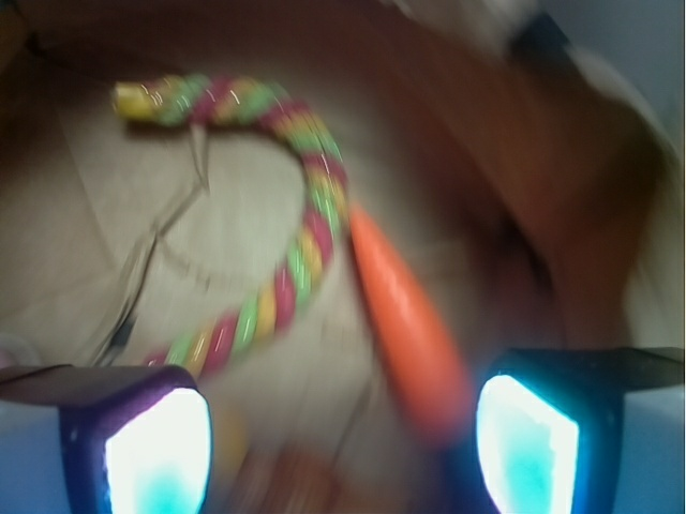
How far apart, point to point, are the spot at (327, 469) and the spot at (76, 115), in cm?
18.5 centimetres
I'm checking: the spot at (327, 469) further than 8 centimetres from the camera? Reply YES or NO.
YES
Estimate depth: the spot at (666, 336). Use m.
0.069 metres
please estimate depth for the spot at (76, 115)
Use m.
0.150 metres
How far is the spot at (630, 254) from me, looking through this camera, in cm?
7.9 centimetres
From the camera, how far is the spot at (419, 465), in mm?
152 millimetres
